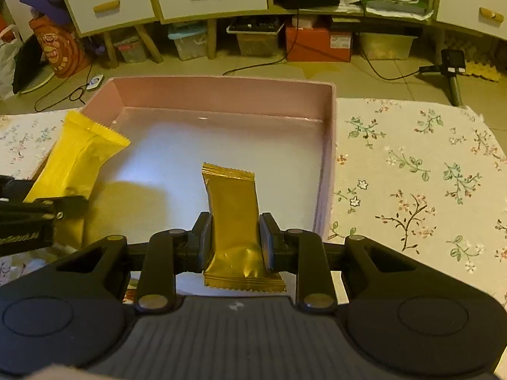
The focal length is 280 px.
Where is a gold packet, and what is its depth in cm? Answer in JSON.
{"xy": [236, 266], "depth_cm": 11.9}
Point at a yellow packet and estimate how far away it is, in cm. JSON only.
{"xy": [85, 144], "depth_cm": 21.5}
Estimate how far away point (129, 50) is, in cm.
105.1
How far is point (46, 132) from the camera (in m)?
0.336
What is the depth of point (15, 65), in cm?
114.3
